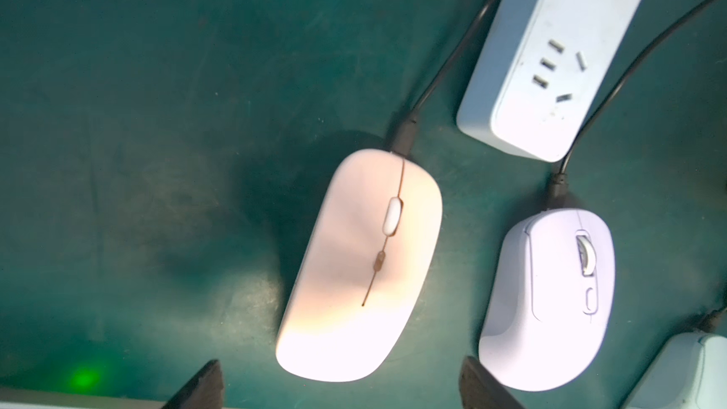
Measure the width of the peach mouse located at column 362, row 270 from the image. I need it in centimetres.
The width of the peach mouse located at column 362, row 270 is 5.5 cm.
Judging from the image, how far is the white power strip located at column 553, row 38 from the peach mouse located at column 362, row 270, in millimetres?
The peach mouse located at column 362, row 270 lies at a distance from the white power strip located at column 553, row 38 of about 112 mm.
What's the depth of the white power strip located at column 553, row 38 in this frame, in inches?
The white power strip located at column 553, row 38 has a depth from the camera of 4.2 in.
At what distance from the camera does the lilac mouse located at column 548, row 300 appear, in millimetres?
The camera sees the lilac mouse located at column 548, row 300 at a depth of 140 mm.
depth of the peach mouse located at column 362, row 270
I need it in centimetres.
In this image, the depth of the peach mouse located at column 362, row 270 is roughly 12.1 cm.
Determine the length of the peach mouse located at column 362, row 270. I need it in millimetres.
Measured along its longest side, the peach mouse located at column 362, row 270 is about 105 mm.
